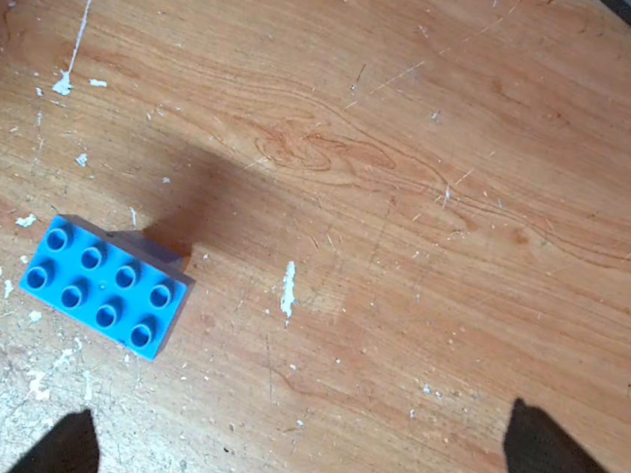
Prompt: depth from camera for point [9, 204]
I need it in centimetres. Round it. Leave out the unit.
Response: 28

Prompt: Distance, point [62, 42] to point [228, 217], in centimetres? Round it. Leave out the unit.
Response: 14

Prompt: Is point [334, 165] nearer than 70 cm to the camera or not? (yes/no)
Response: yes

